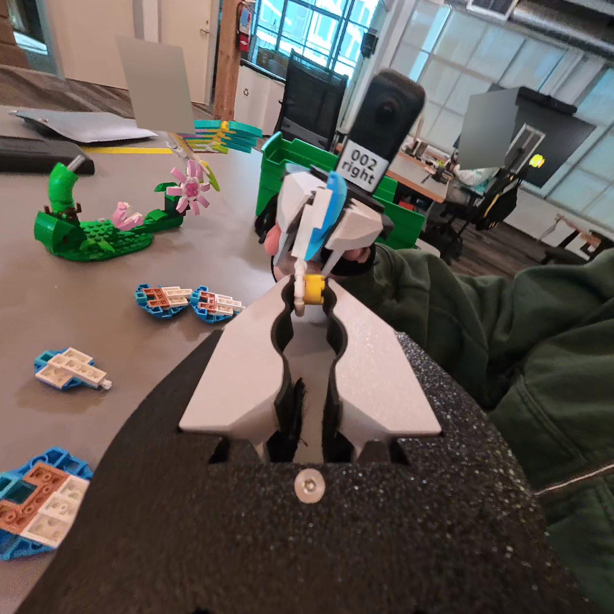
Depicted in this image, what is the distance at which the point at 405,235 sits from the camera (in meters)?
0.439

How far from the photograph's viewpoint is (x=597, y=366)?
0.203 metres

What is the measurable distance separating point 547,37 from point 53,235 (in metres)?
7.190

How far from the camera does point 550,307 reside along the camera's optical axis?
0.864ft

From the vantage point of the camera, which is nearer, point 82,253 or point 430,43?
point 82,253

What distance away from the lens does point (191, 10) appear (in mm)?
3486

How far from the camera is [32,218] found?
26.5 centimetres

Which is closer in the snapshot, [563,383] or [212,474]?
[212,474]

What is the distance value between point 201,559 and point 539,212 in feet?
22.641

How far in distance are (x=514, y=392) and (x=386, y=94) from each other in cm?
27.2

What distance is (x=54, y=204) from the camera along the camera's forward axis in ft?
0.730

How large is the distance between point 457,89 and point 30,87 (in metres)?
6.406

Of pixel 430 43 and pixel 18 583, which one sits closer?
pixel 18 583

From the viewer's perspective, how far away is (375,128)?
8.17 inches

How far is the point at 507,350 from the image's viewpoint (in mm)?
283

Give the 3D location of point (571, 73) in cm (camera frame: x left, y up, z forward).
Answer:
(-436.9, 385.2, 424.8)

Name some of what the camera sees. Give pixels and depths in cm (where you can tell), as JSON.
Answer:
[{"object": "green bin", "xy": [299, 156]}, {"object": "grey table", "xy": [232, 252], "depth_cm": 34.5}]

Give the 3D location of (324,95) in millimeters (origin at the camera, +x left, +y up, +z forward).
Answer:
(-123, 1470, 1788)
